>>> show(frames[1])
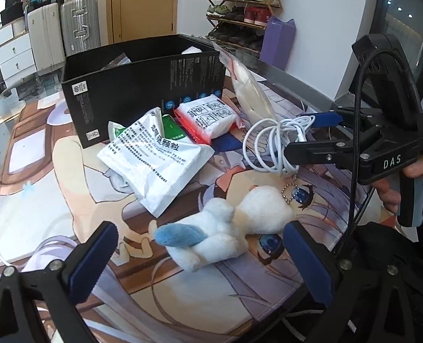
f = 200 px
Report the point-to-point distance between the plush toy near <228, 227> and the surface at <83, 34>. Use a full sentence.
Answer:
The real-world distance between the plush toy near <228, 227> and the surface at <83, 34> is approximately 191.0cm.
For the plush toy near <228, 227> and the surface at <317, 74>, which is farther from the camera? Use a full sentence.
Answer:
Out of the plush toy near <228, 227> and the surface at <317, 74>, the one further from the camera is the surface at <317, 74>.
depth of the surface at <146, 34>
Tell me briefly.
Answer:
The surface at <146, 34> sits 193.7cm from the camera.
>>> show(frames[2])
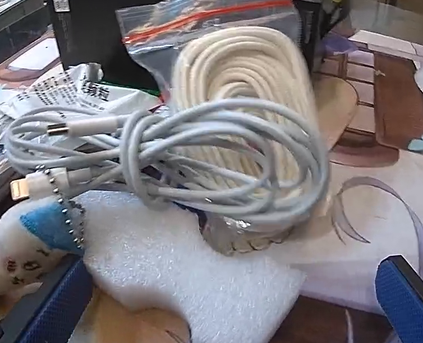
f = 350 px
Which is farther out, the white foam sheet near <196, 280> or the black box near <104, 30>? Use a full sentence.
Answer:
Of the white foam sheet near <196, 280> and the black box near <104, 30>, the more remote from the camera is the black box.
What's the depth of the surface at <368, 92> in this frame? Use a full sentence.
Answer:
Along the camera's viewing axis, the surface at <368, 92> is 21.7cm out.
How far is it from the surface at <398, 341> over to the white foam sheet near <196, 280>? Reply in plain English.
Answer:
Straight-line distance, the surface at <398, 341> to the white foam sheet near <196, 280>: 7.7cm.
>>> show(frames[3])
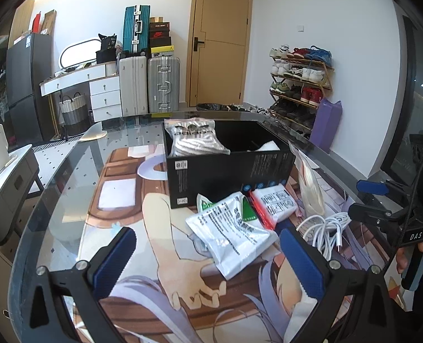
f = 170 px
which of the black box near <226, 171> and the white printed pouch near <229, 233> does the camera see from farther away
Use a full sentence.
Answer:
Between the white printed pouch near <229, 233> and the black box near <226, 171>, the one that lies farther from the camera is the black box.
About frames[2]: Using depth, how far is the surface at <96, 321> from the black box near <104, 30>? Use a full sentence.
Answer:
The Euclidean distance from the surface at <96, 321> to the black box near <104, 30> measures 16.4cm.
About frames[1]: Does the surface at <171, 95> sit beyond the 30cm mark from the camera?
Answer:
No
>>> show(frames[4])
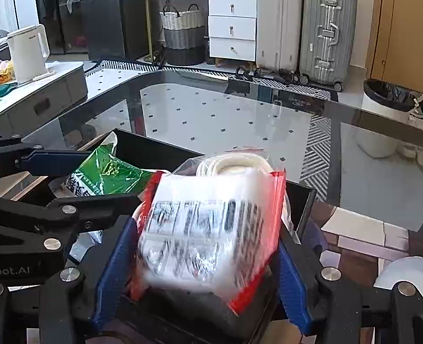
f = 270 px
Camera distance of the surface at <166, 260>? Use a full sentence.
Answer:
The distance from the camera to the surface at <166, 260> is 10.1cm.
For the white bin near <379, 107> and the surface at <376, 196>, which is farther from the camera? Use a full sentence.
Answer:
From the camera's viewpoint, the farther of the white bin near <379, 107> and the surface at <376, 196> is the white bin near <379, 107>.
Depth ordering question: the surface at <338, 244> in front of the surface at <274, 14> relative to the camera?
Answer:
Yes
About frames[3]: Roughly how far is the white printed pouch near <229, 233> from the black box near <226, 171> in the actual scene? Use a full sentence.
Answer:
The estimated distance from the black box near <226, 171> to the white printed pouch near <229, 233> is 7.0cm.
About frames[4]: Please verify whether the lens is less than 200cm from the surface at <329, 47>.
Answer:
Yes
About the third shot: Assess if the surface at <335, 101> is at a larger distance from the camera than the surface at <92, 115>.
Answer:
No
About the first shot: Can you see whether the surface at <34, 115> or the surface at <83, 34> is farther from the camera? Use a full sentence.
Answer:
Seen from the camera, of the surface at <34, 115> and the surface at <83, 34> the further one is the surface at <83, 34>.
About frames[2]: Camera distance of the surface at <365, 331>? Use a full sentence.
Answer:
The range from the camera to the surface at <365, 331> is 10.6cm.
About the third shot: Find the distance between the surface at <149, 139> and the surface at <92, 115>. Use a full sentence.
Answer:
The surface at <149, 139> and the surface at <92, 115> sit about 173.5cm from each other.
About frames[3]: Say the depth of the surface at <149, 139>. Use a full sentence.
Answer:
From the look of it, the surface at <149, 139> is 39.3cm from the camera.
